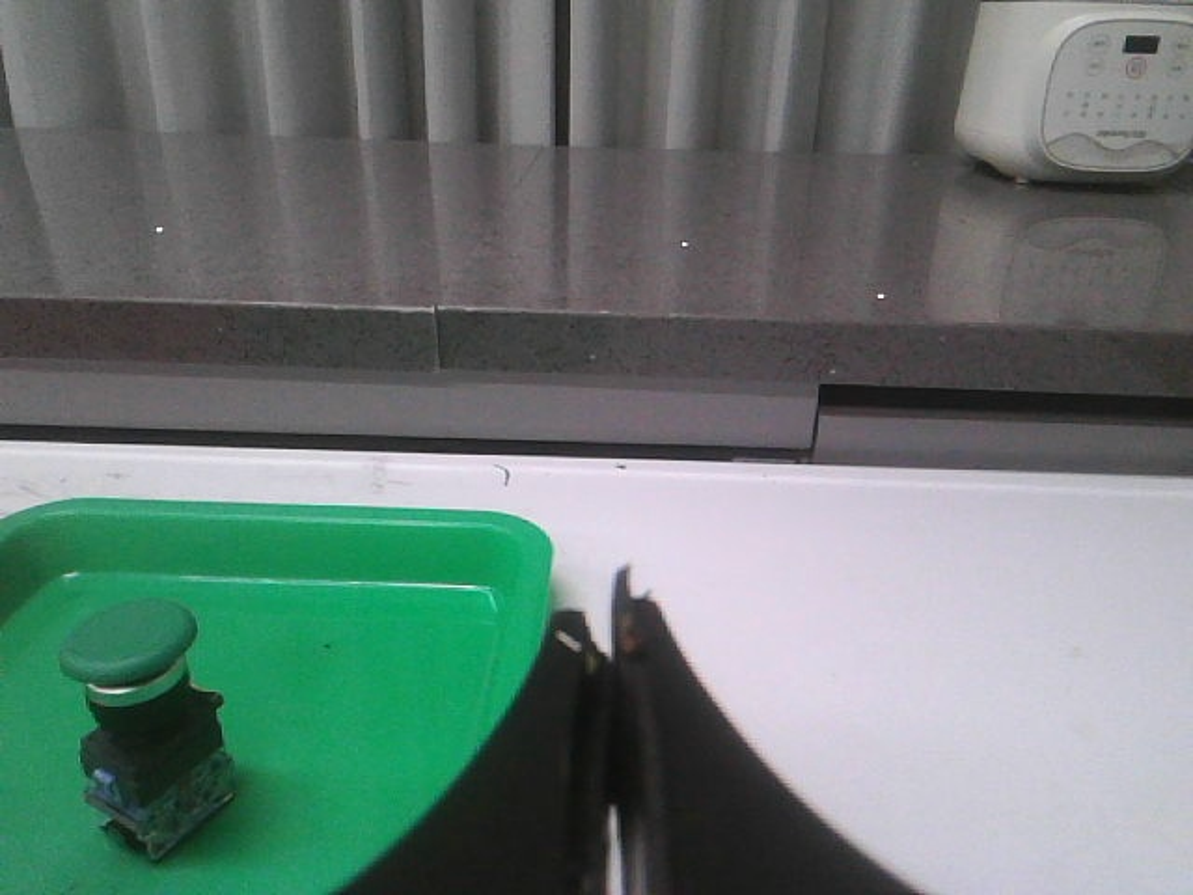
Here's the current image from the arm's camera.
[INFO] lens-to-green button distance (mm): 284
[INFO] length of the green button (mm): 82
